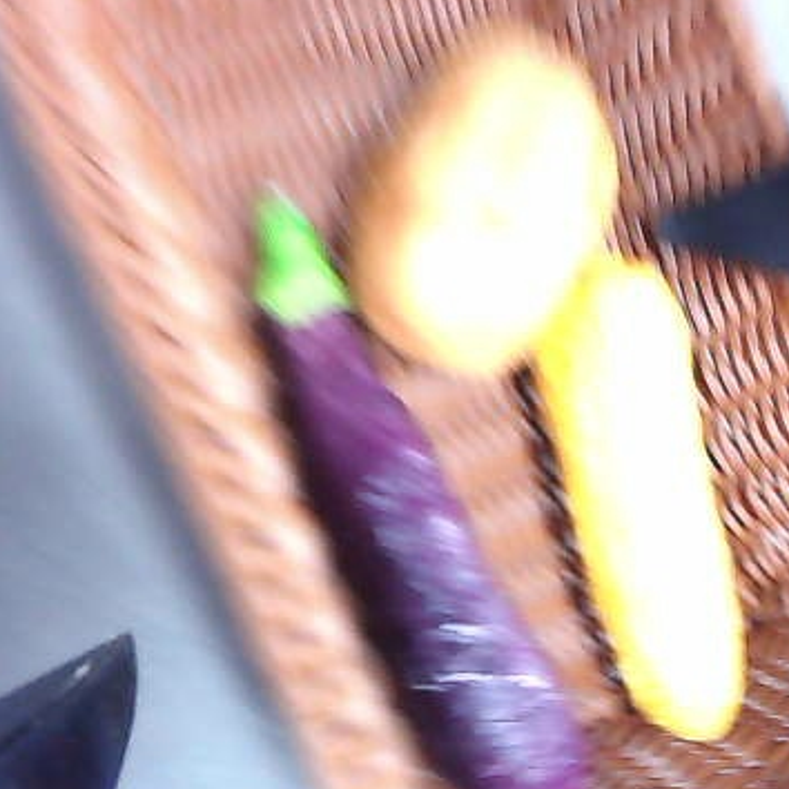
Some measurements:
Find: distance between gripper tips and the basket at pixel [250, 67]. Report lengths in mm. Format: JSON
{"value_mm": 230}
